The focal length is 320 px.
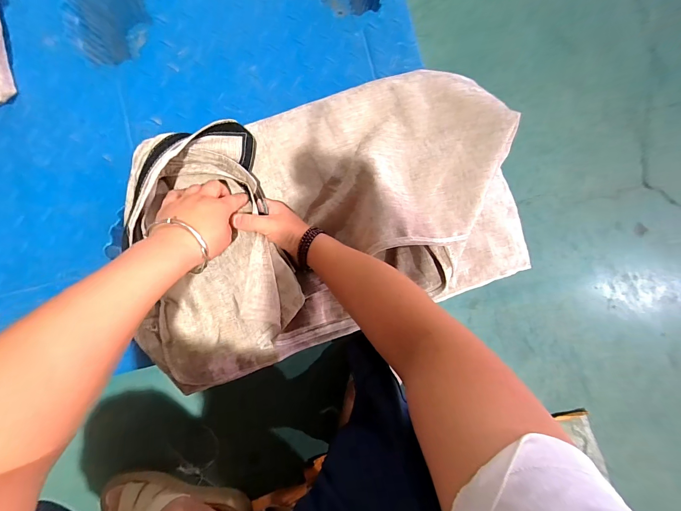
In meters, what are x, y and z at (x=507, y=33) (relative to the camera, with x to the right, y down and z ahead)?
(0.366, -0.486, 0.700)

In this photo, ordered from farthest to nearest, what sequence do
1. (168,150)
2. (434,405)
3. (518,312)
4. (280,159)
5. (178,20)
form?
(518,312) > (178,20) > (280,159) > (168,150) > (434,405)

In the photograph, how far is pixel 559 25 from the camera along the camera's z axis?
0.690 meters

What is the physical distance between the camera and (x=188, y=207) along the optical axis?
363 millimetres

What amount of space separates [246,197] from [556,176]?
615 millimetres

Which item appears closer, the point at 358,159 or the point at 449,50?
the point at 358,159

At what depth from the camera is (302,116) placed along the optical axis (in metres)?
0.465

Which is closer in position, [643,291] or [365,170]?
[365,170]

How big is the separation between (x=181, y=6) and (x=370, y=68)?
0.327 m

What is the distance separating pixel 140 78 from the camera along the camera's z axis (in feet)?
1.696

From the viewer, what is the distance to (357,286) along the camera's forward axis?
33.1 centimetres

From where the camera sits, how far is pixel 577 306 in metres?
0.653

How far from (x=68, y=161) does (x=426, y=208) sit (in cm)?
55.4

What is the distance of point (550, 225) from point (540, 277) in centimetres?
10.7

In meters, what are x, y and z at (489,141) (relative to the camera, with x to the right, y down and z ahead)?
(0.208, -0.158, 0.446)

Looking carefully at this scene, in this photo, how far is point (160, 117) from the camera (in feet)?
1.680

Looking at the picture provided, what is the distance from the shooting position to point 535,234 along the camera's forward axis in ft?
2.161

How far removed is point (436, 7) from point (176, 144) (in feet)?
2.169

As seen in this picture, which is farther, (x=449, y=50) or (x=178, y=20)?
(x=449, y=50)

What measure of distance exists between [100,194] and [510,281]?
2.427 ft

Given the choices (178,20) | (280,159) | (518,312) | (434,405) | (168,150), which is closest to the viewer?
(434,405)

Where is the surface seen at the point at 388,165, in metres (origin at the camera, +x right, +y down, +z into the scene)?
(0.067, -0.123, 0.439)

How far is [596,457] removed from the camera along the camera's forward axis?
0.590 metres
